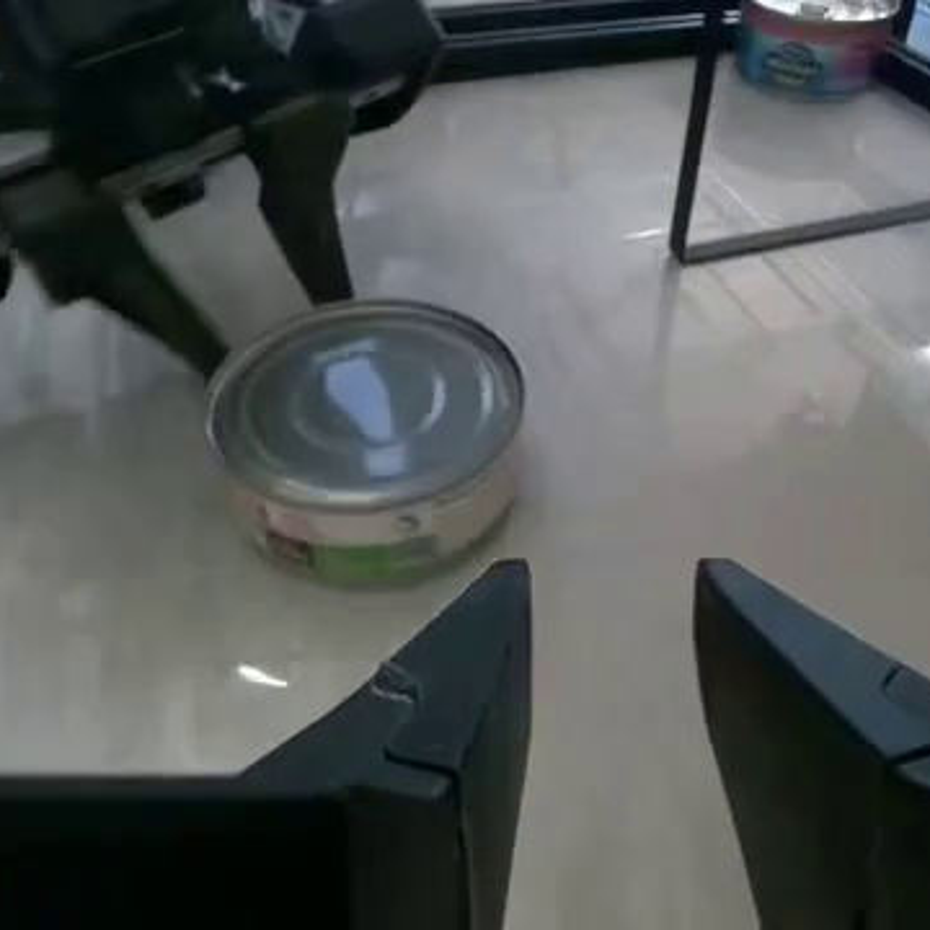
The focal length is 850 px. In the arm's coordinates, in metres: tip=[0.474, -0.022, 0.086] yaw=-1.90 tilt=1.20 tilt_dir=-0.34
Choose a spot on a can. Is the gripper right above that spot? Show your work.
Can: at (368, 401)
Spot straight below the gripper: (596, 903)
Error right in the image ≈ -0.062 m
Error up in the image ≈ 0.118 m
Image right, in the arm's axes = (cos(yaw), sin(yaw)) = (cos(-1.90), sin(-1.90)) = (-0.323, -0.946)
Image up, in the arm's axes = (-sin(yaw), cos(yaw)) = (0.946, -0.323)
Move = error right * image right + error up * image up = -0.062 * (-0.323, -0.946) + 0.118 * (0.946, -0.323) = (0.132, 0.021) m
Goal = tip + move = (0.474, -0.022) + (0.132, 0.021) = (0.606, -0.001) m
Length of the move = sqrt(0.132^2 + 0.021^2) = 0.134 m
Lined up (within 0.02 m)? 0.134 >= 0.02, so no
